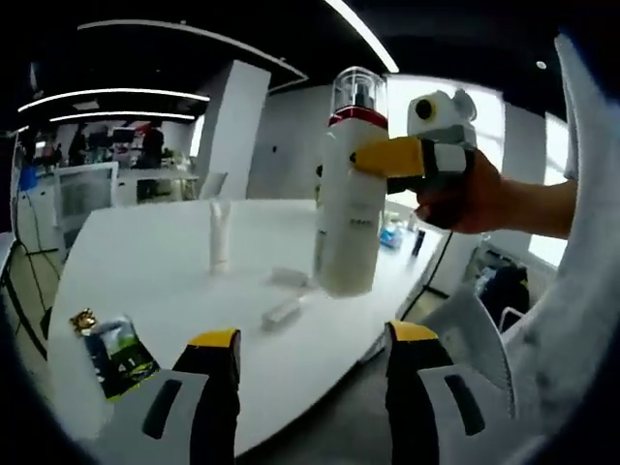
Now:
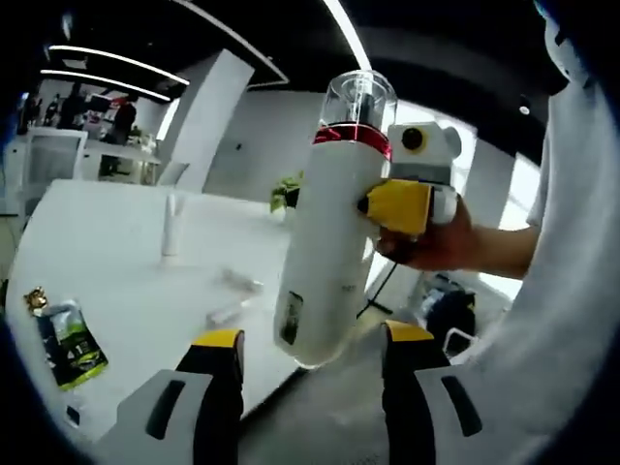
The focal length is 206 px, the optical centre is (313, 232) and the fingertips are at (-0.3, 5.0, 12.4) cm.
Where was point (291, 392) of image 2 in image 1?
[355, 383]
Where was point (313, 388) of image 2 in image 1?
[374, 379]
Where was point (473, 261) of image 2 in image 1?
[511, 220]
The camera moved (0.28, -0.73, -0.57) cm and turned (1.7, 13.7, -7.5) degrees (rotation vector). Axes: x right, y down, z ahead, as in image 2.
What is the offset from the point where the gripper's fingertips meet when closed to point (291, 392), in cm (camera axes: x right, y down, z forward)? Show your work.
In image 1: (355, 383)
Lens distortion: too large to triangulate
Estimated depth ~ 25.0 cm
Right of the camera ~ -3.6 cm
Down from the camera ~ 25.3 cm
Offset = (right, down, depth) - fingertips = (-3.6, 25.3, 25.0) - (-0.3, 5.0, 12.4) = (-3.3, 20.3, 12.6) cm
Would the fingertips close on that exact spot? no
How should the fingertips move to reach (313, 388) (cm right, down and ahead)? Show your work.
In image 1: (374, 379)
Lens distortion: too large to triangulate
Estimated depth ~ 26.6 cm
Right of the camera ~ -0.1 cm
Down from the camera ~ 25.8 cm
Offset = (right, down, depth) - fingertips = (-0.1, 25.8, 26.6) - (-0.3, 5.0, 12.4) = (0.2, 20.8, 14.2) cm
Would the fingertips close on that exact spot? no
